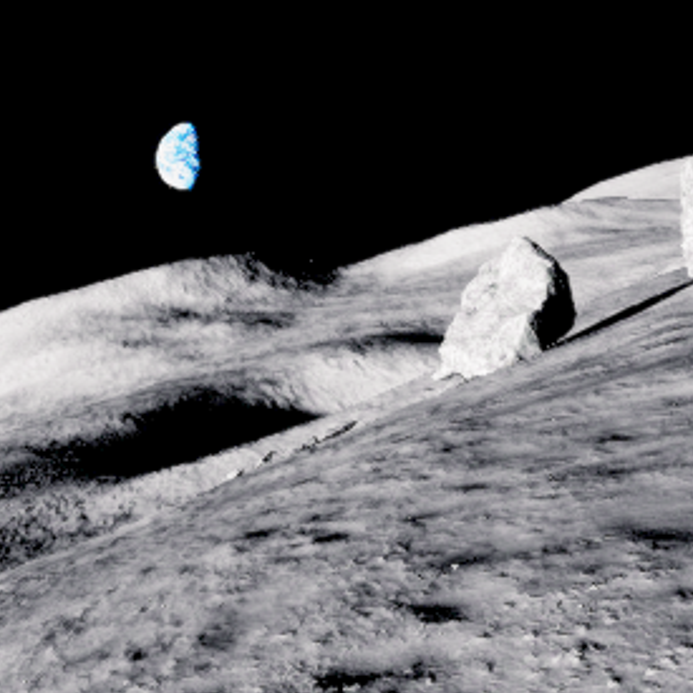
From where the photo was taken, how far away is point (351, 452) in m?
23.7

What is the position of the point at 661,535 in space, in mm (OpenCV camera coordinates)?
(2518, 1474, 7107)

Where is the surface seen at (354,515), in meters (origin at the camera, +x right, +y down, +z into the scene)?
(0.04, 2.21, 11.47)

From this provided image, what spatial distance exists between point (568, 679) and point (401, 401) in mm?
58714

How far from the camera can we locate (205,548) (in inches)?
510

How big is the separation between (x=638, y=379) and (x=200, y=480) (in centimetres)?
6030

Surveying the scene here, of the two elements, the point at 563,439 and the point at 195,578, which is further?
the point at 563,439

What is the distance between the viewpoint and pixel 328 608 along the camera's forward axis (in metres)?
7.80

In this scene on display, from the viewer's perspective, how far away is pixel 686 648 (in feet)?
17.0

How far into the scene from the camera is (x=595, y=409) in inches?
530

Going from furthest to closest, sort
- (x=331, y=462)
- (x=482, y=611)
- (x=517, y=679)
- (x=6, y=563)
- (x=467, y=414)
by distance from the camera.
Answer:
(x=6, y=563), (x=331, y=462), (x=467, y=414), (x=482, y=611), (x=517, y=679)

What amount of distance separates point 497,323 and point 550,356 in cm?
788

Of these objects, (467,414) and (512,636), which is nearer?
(512,636)

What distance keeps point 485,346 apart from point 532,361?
5.59 m

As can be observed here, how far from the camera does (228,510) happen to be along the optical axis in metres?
17.6

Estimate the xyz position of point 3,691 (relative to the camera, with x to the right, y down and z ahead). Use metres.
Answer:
(-3.57, 3.48, 8.66)

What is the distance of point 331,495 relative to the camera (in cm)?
1405

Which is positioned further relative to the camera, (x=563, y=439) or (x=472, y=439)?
(x=472, y=439)

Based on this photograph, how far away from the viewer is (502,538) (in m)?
8.34

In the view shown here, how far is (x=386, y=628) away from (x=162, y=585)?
528 cm

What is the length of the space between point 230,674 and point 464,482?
16.6ft

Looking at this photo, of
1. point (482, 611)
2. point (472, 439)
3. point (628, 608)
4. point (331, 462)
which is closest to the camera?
point (628, 608)

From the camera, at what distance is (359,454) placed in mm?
21437
